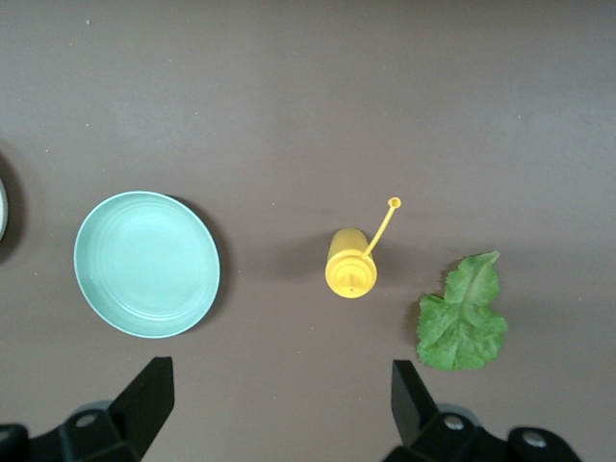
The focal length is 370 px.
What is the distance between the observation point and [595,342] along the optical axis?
0.480 metres

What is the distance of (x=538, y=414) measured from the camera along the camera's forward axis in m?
0.503

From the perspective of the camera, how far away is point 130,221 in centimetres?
49.6

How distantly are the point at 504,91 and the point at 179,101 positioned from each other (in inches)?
15.71

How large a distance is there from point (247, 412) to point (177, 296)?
0.197 meters

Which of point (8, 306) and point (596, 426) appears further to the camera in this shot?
point (8, 306)

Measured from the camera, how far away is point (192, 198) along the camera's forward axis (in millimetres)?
491

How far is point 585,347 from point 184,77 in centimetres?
62.4

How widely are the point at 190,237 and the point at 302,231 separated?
0.150 meters

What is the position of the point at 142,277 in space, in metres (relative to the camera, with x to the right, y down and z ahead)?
(-0.230, 0.062, 0.510)

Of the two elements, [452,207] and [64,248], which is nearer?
[452,207]

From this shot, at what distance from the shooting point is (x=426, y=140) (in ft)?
1.491

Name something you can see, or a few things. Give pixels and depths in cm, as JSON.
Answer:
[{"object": "lettuce", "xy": [462, 322], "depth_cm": 47.9}]

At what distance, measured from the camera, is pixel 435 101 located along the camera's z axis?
0.447 m

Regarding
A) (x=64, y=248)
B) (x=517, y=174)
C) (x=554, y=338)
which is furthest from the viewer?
(x=64, y=248)

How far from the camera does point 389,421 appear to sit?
522 millimetres

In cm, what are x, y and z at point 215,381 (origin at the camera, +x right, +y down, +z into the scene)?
(-13.7, 21.4, 53.3)

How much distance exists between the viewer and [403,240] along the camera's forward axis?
47.8 cm
